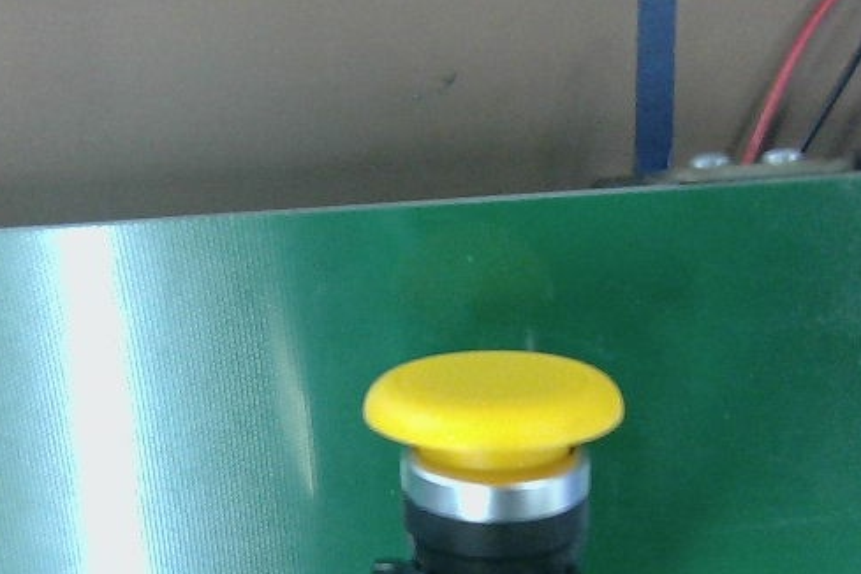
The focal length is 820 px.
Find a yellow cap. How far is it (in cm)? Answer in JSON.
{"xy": [490, 416], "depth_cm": 13.0}
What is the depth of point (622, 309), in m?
0.16
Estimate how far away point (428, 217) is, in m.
0.16
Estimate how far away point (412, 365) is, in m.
0.15
